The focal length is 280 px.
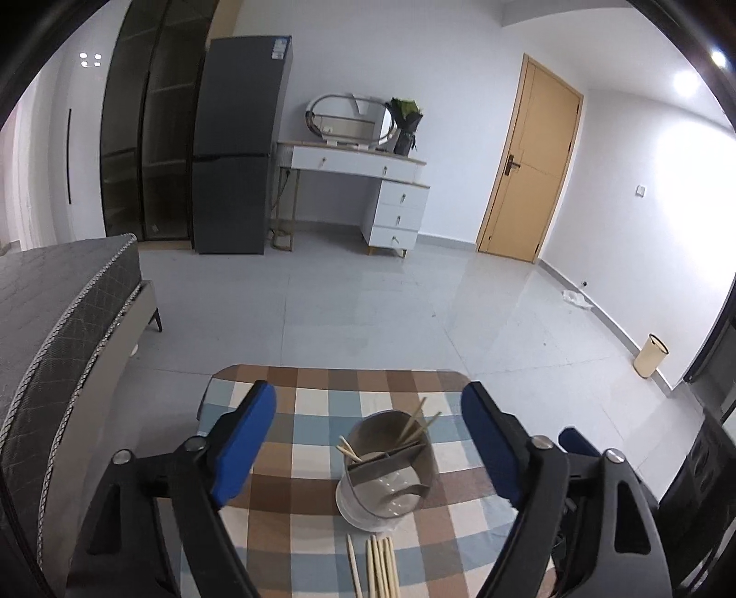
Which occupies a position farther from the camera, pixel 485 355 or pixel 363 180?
pixel 363 180

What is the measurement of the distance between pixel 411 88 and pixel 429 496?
236.1 cm

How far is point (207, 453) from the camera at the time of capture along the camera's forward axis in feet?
0.239

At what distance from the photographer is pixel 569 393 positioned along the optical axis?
3.812 feet

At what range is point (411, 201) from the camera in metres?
1.761

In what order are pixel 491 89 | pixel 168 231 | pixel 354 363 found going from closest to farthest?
pixel 354 363
pixel 168 231
pixel 491 89

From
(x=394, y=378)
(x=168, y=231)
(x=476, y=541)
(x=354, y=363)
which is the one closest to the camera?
(x=476, y=541)

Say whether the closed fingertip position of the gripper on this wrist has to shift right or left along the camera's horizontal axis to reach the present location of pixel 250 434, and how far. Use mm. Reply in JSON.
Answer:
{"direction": "left", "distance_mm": 43}

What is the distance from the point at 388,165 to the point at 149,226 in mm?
1650

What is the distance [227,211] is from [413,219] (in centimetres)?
120.9

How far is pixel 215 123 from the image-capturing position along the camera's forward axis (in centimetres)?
113.8

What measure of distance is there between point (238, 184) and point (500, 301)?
1847 millimetres

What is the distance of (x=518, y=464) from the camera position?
0.229ft

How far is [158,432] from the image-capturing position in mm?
657

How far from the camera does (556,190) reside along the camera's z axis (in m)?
2.354

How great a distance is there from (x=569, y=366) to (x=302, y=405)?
1.574 m

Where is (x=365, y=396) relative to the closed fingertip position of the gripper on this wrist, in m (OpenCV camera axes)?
(-0.003, 0.130, 0.418)

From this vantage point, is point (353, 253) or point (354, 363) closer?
point (354, 363)

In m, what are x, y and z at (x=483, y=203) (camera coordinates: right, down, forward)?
(1.085, -1.028, 2.351)

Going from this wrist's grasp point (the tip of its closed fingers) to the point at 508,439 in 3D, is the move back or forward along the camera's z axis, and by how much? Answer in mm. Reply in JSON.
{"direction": "back", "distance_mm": 51}

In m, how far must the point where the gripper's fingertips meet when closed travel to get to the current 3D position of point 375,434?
0.218

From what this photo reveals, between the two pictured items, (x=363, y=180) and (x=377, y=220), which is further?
(x=363, y=180)

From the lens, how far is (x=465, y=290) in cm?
186.0

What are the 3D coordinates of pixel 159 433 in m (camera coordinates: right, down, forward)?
(-0.652, 0.375, 0.657)

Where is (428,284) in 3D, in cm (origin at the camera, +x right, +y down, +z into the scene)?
(40.3, -19.0, 181.0)

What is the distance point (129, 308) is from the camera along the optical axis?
0.720 metres

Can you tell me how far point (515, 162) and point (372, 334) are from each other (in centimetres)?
219.7
